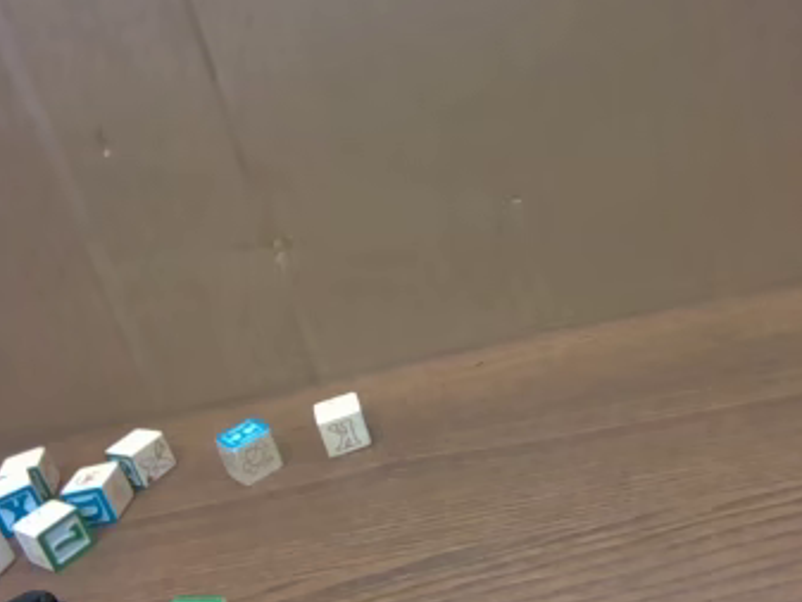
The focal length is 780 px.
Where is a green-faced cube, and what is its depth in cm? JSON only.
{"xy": [51, 534], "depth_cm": 47.4}
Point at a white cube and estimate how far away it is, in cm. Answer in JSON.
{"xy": [336, 412], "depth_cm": 51.7}
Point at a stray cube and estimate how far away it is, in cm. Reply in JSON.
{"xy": [248, 448], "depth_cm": 51.0}
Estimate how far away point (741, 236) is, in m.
0.591
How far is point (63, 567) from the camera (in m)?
0.482
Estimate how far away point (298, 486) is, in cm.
50.4
